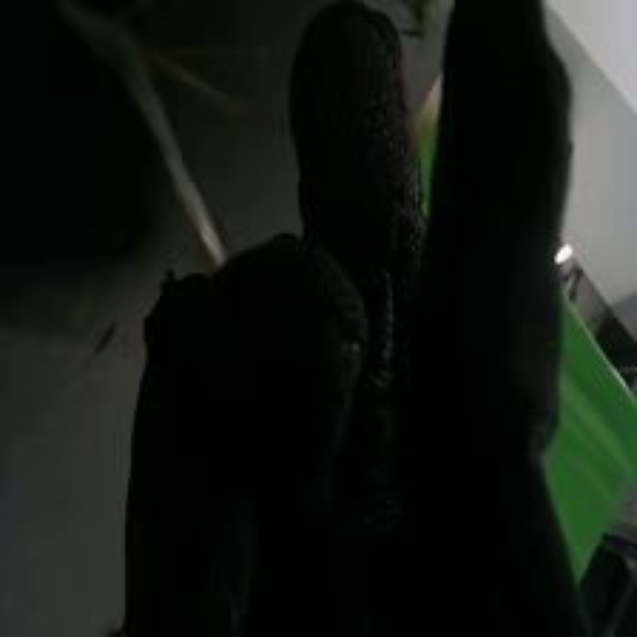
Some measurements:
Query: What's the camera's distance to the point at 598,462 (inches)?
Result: 49.0 in
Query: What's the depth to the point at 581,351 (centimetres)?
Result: 126.9 cm
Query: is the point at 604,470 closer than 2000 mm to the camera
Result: yes
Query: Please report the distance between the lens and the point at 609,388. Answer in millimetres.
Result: 1256 mm
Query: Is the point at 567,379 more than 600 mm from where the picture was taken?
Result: yes
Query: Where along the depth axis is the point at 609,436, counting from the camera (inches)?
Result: 49.1 in
